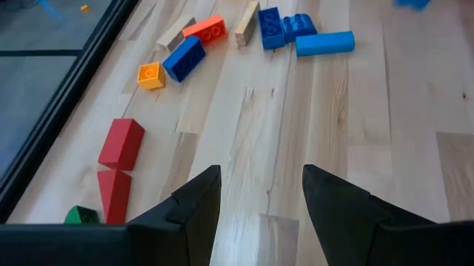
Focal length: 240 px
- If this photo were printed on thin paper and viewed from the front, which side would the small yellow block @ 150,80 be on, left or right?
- left
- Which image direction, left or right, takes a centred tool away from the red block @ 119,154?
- right
